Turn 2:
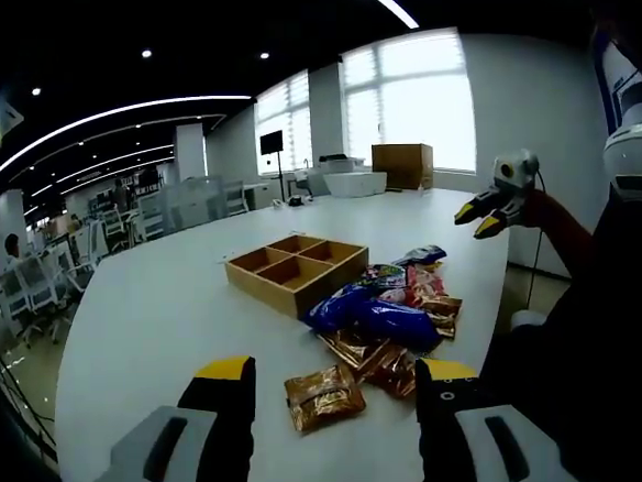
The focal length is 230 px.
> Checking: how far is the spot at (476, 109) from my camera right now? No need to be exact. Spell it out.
One thousand six hundred twenty-four millimetres
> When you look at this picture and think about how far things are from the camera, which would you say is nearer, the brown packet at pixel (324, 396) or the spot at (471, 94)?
The brown packet at pixel (324, 396)
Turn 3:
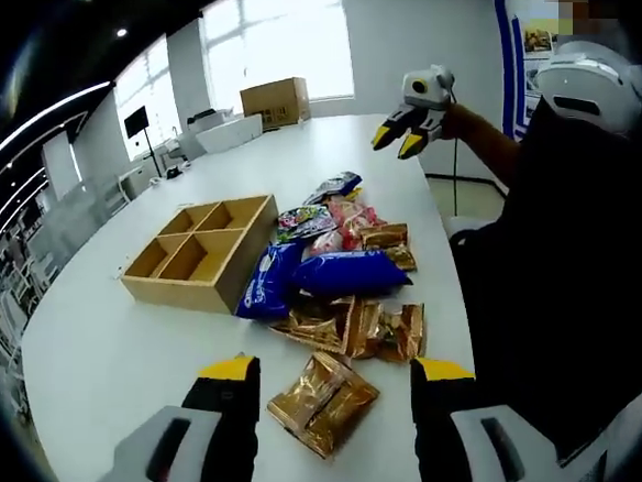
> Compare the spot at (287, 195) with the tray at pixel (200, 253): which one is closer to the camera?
The tray at pixel (200, 253)
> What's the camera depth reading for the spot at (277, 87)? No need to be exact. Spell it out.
One thousand four hundred fifty-four millimetres
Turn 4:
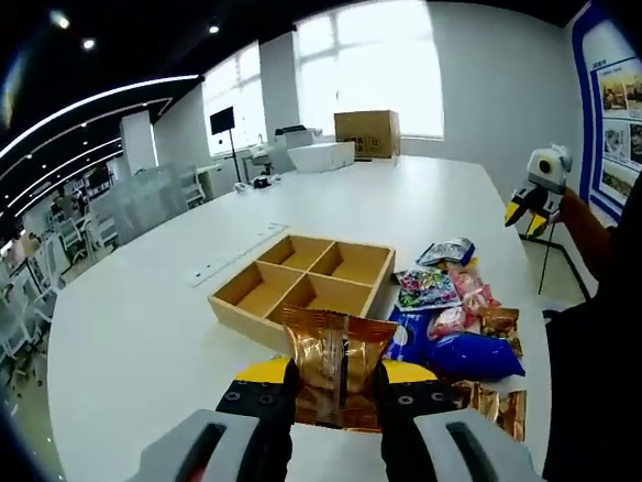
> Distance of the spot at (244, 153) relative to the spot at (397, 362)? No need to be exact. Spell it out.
Three thousand seven hundred sixty-four millimetres
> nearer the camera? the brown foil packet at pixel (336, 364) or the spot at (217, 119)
The brown foil packet at pixel (336, 364)
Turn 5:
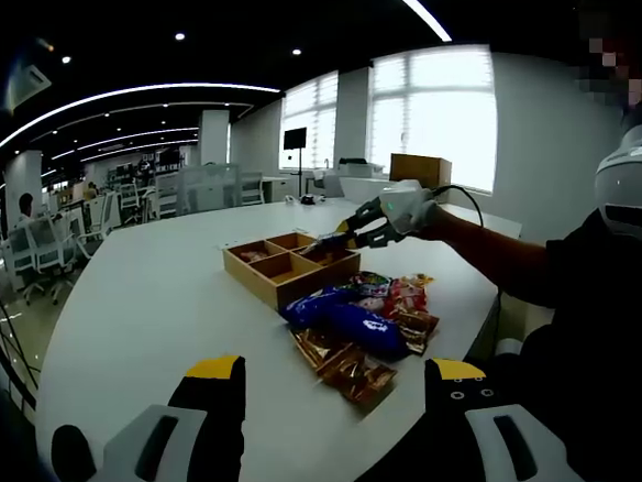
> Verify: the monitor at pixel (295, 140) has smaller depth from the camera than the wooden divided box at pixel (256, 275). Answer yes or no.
No
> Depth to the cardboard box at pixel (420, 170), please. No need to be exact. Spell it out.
One thousand six hundred ninety-six millimetres
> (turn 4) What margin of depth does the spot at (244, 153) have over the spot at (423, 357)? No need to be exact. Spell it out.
Three thousand one hundred fifty-nine millimetres
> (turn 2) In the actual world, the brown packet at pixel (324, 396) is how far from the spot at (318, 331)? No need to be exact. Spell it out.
Ninety-five millimetres
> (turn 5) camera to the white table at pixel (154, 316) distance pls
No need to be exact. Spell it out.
Two hundred eighty-six millimetres
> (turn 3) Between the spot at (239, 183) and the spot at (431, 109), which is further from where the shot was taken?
The spot at (239, 183)
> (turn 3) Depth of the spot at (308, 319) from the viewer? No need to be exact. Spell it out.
One hundred ninety-three millimetres
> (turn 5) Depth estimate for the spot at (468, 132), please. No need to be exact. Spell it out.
One thousand eight hundred sixty-six millimetres
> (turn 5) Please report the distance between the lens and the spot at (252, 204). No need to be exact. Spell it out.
Three thousand three hundred twenty-nine millimetres
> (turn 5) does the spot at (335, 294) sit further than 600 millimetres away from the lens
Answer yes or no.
No
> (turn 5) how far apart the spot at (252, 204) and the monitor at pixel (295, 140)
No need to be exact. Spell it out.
One thousand two hundred eighty millimetres
